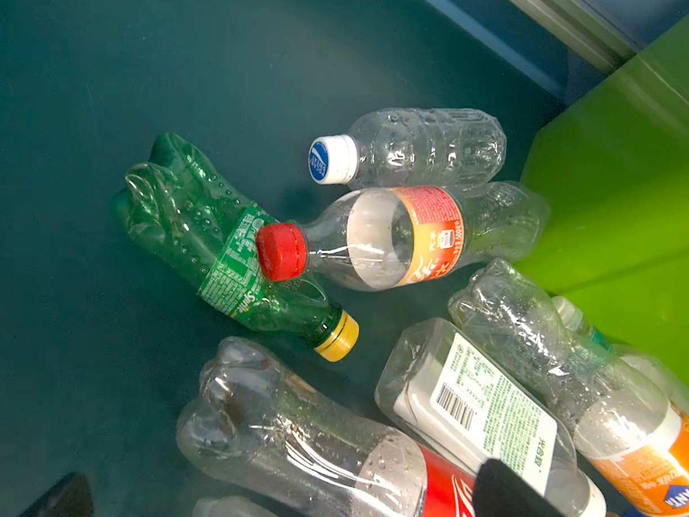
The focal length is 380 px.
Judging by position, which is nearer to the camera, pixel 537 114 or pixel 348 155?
pixel 348 155

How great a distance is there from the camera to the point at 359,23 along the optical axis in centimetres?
36.9

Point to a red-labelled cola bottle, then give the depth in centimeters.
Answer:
(357,475), 18.1 centimeters

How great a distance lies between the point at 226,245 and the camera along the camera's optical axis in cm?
18.6

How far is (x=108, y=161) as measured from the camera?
0.21 m

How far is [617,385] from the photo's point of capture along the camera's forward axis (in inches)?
10.65

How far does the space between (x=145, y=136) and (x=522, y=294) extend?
272 millimetres

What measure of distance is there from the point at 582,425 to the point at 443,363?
0.339 ft

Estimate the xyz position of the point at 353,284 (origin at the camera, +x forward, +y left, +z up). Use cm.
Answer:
(23.4, -0.3, -1.5)

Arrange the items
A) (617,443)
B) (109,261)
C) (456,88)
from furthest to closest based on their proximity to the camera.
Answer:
(456,88) → (617,443) → (109,261)

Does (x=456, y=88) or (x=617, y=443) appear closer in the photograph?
(x=617, y=443)

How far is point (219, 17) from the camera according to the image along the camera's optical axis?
0.28 m

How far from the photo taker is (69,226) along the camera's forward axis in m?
0.19

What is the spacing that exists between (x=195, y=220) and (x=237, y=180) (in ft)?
0.25

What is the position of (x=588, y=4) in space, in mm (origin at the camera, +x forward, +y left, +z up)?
(400, -221, 222)

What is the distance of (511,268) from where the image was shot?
0.29 metres

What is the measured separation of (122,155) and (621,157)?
13.65 inches

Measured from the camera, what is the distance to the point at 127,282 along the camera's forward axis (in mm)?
196
